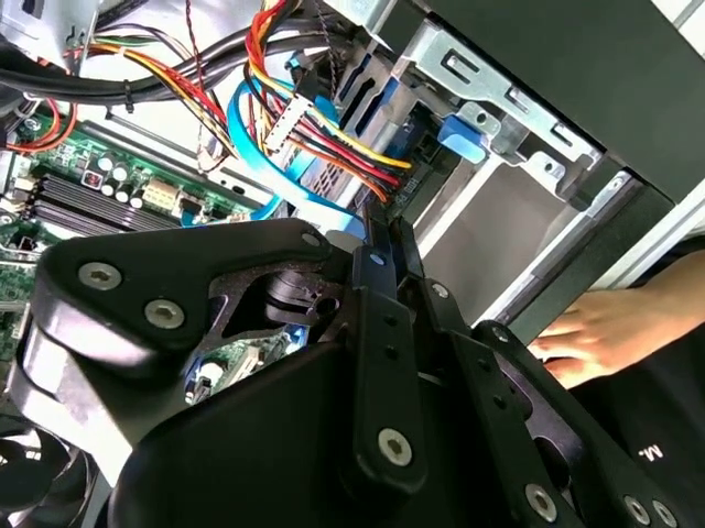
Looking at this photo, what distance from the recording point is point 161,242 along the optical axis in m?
0.085

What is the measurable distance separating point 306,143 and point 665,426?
661 mm

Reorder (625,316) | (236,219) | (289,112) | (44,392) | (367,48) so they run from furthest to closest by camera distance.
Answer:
1. (625,316)
2. (236,219)
3. (367,48)
4. (289,112)
5. (44,392)

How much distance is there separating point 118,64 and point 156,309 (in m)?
0.239

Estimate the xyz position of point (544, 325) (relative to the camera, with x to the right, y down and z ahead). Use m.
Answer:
(0.084, 0.028, 0.189)

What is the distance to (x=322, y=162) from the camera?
213 mm

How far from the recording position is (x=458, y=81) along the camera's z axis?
0.425 ft

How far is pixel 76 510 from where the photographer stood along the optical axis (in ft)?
0.995

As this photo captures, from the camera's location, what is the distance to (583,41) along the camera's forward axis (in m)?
0.124

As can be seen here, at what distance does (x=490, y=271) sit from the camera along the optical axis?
0.226 m

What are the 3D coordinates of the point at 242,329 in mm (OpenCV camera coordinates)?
(-26, 16, 104)

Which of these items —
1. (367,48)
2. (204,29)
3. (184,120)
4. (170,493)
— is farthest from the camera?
(184,120)

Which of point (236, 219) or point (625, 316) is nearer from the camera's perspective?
point (236, 219)

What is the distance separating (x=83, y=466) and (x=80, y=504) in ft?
0.087

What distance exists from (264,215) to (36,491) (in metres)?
0.251

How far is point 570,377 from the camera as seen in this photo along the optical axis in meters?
0.413

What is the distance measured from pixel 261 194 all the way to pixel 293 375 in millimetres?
249

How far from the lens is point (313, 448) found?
67 mm

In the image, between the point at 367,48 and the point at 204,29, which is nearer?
the point at 367,48

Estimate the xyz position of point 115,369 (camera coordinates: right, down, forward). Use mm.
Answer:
(-37, 17, 68)

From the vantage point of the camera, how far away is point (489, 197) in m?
0.250

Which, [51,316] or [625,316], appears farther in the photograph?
[625,316]

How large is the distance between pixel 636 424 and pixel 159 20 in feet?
2.383
